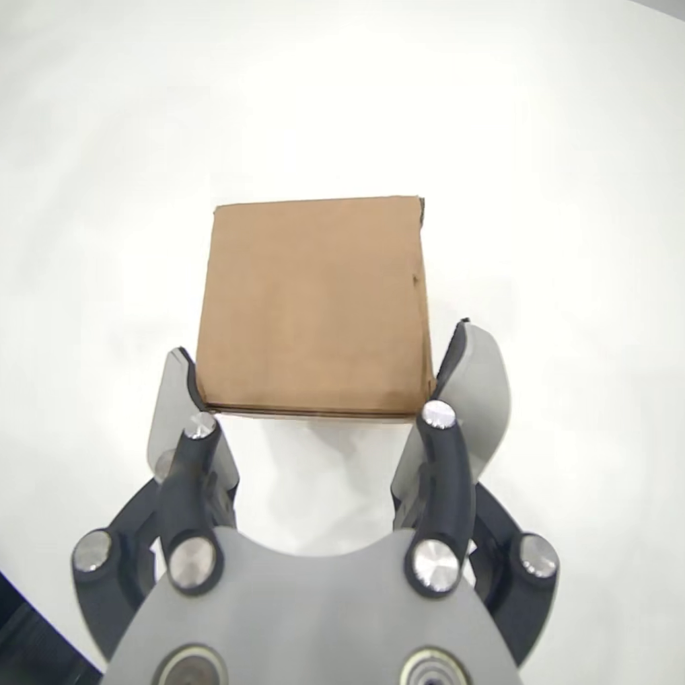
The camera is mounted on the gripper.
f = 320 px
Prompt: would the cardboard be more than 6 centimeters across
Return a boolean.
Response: true

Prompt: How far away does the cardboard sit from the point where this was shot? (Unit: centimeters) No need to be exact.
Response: 11

